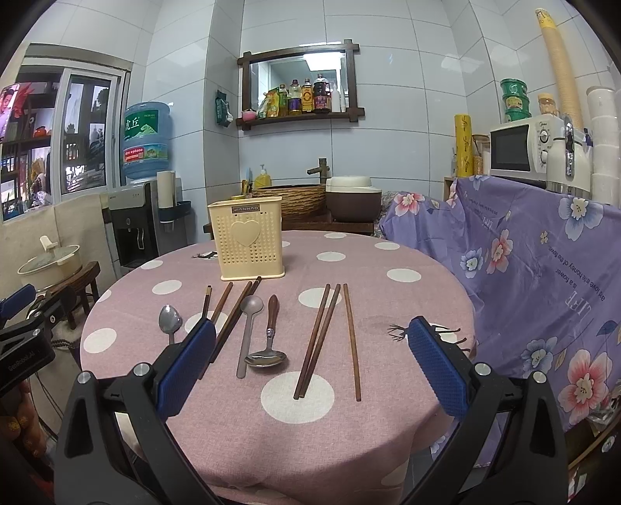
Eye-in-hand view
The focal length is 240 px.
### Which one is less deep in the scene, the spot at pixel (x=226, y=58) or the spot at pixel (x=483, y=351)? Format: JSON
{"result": "spot at pixel (x=483, y=351)"}

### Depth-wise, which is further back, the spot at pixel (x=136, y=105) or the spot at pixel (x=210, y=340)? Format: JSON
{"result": "spot at pixel (x=136, y=105)"}

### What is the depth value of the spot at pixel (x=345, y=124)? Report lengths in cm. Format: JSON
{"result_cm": 127.6}

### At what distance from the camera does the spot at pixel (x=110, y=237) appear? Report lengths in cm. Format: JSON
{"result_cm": 93.4}

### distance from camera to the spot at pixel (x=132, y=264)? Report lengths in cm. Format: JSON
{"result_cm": 99.3}

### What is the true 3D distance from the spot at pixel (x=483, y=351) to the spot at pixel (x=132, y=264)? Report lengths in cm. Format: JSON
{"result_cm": 157.8}

